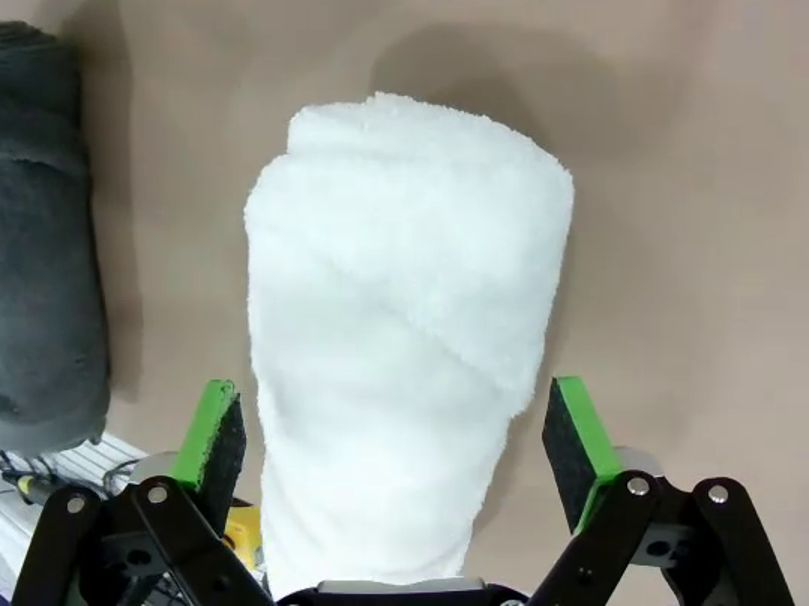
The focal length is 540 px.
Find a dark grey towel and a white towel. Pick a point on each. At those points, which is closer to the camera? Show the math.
Dark grey towel: pixel (18, 224), depth ~ 17.3 cm
White towel: pixel (401, 338), depth ~ 12.1 cm
Compare the depths: 12.1 < 17.3
Answer: white towel
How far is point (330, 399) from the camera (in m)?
0.131
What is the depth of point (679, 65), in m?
0.145
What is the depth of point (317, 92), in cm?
18.0
